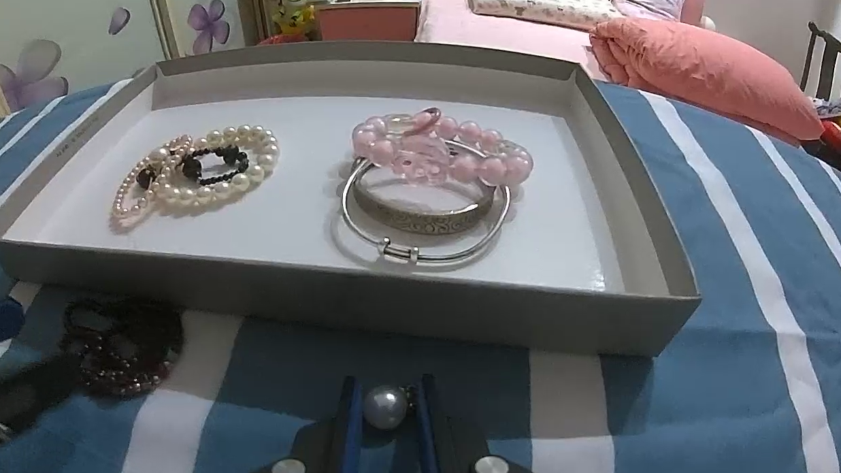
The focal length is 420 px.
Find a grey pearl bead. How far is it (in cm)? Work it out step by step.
Pixel: (384, 408)
Edges: (385, 385), (385, 430)
Apparent size = 430 - 385 = 45 px
Actual size ≈ 1.3 cm
Distance = focal length * actual size / apparent size = 420 * 1.3 / 45 = 12.1 cm
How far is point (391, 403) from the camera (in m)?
0.118
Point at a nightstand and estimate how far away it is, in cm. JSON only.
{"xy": [366, 15], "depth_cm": 154.4}
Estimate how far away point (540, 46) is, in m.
1.132
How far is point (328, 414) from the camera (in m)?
0.125
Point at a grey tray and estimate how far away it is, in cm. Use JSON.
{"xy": [322, 297], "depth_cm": 12.6}
